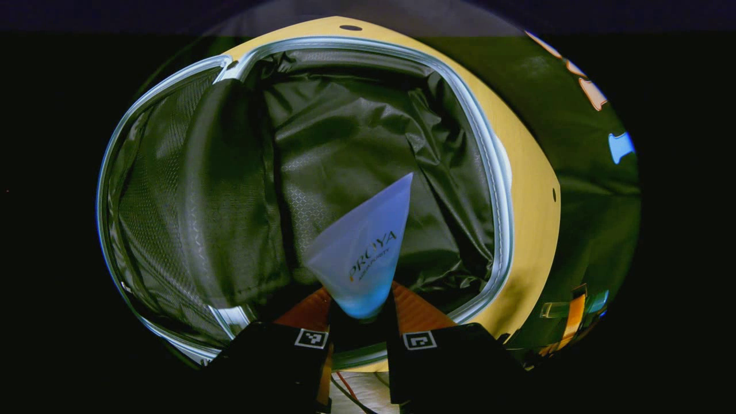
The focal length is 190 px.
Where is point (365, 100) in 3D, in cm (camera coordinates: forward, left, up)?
(16.2, 0.3, 13.1)

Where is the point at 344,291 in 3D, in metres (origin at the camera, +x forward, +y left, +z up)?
(0.083, 0.012, -0.046)

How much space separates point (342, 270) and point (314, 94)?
7.18 inches

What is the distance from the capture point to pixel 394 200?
8.6cm

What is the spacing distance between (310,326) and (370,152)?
0.551ft

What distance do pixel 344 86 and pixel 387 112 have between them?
59 mm

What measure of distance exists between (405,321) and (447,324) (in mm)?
22

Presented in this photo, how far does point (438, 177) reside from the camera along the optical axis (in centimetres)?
18.8

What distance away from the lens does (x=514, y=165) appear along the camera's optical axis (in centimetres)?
28.9

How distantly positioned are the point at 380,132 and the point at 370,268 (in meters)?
0.153

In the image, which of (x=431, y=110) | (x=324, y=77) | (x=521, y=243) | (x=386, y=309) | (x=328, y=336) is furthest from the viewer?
(x=521, y=243)

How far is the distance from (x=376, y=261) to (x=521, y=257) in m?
0.403

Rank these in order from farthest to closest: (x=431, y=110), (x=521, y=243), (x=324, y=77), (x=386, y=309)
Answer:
(x=521, y=243), (x=431, y=110), (x=324, y=77), (x=386, y=309)

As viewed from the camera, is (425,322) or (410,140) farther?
(410,140)

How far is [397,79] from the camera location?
0.159m

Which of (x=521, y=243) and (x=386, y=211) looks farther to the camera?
(x=521, y=243)

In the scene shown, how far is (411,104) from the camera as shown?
17.8 centimetres

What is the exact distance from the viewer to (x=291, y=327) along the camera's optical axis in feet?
0.202

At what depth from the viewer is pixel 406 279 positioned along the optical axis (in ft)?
0.609

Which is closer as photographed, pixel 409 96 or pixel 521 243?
pixel 409 96

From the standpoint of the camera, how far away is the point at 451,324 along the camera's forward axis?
6.8 cm

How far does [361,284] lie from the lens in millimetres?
85

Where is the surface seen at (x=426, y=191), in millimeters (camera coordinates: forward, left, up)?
(191, -62, 24)
